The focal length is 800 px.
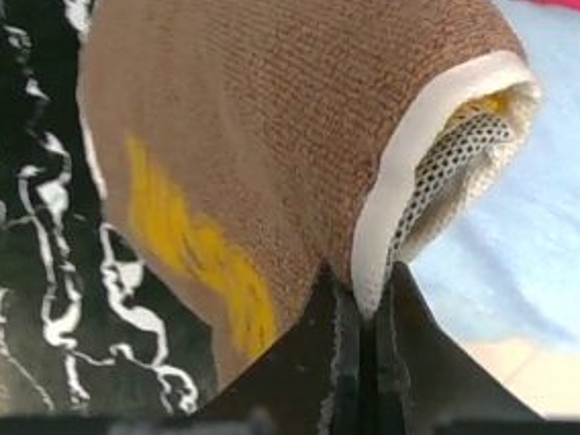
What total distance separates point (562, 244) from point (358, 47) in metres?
0.313

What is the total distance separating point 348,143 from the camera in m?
0.125

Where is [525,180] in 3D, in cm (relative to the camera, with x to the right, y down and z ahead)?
(12.1, -1.9, 39.9)

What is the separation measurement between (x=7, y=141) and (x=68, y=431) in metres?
0.468

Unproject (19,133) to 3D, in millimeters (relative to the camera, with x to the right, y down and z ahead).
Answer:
(-154, -49, 476)

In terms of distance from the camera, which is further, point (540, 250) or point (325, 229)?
point (540, 250)

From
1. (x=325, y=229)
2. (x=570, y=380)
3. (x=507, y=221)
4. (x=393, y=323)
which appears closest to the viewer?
(x=393, y=323)

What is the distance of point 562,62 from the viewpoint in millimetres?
391

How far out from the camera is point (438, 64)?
0.115m

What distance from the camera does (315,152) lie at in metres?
0.132

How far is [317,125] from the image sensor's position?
0.131m

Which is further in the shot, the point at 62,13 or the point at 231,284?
the point at 62,13

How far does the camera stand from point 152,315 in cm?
48.1

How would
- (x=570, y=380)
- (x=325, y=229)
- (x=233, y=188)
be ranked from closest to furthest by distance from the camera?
(x=325, y=229) < (x=233, y=188) < (x=570, y=380)

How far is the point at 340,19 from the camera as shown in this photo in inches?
5.20

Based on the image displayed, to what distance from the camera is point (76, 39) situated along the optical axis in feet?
1.565

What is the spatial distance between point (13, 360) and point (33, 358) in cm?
1.1

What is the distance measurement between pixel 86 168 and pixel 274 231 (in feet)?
1.141

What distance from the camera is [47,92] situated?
18.75 inches

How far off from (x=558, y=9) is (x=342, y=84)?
31.0cm

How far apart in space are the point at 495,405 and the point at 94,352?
423mm

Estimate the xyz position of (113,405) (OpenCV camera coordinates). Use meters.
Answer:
(-0.100, 0.108, 0.480)
